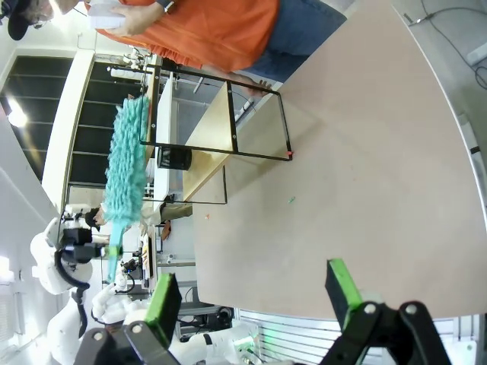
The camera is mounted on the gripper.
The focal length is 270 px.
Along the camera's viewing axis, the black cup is 33.5 in out.
